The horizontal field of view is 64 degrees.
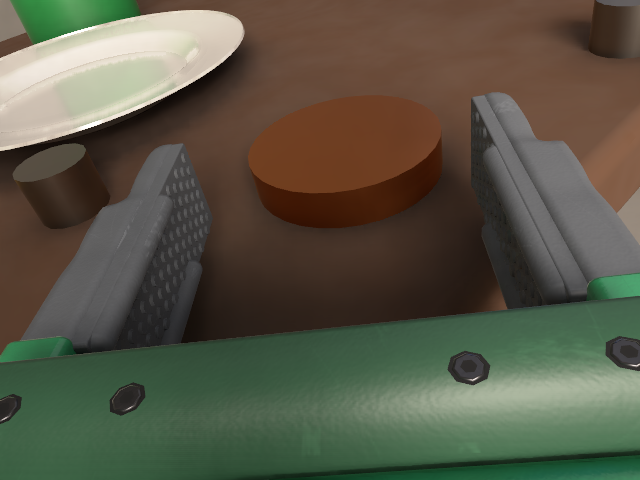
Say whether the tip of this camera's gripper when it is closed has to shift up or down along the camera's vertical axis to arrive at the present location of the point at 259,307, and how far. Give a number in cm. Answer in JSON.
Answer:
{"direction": "down", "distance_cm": 4.2}

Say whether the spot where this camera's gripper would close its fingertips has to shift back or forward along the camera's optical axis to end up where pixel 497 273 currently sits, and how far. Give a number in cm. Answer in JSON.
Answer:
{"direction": "back", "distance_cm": 3.3}

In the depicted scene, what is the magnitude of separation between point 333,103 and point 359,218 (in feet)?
0.219

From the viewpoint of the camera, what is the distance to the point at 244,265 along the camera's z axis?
0.530 feet

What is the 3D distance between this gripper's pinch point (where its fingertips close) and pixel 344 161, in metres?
0.021

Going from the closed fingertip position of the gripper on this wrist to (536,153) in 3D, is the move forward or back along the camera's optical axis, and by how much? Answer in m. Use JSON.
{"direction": "back", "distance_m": 0.043}

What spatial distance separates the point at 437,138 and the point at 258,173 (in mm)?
62

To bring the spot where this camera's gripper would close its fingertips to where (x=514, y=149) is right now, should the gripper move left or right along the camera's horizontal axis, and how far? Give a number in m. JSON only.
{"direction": "right", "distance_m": 0.040}

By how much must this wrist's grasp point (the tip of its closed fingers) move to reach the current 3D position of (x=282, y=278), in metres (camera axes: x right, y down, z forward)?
(-0.014, 0.034, 0.002)

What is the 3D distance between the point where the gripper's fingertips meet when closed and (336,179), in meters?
0.013

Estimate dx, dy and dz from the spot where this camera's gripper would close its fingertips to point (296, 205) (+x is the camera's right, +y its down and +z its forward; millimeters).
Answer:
(-11, 12, 15)

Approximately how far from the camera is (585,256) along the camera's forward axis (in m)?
0.084

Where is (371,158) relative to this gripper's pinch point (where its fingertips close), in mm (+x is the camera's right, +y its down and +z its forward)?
(14, -4, 19)

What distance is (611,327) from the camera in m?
0.061

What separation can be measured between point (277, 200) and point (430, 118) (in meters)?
0.063

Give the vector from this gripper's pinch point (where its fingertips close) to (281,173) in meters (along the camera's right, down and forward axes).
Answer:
(-0.016, 0.000, 0.022)

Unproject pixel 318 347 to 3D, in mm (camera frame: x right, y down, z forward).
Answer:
(0, 14, 67)

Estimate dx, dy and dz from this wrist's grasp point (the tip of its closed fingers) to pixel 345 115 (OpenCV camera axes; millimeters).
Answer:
(7, -25, 47)

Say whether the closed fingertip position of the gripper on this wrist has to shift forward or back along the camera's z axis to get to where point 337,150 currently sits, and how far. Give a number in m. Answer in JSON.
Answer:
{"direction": "forward", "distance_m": 0.027}

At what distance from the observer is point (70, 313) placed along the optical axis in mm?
96
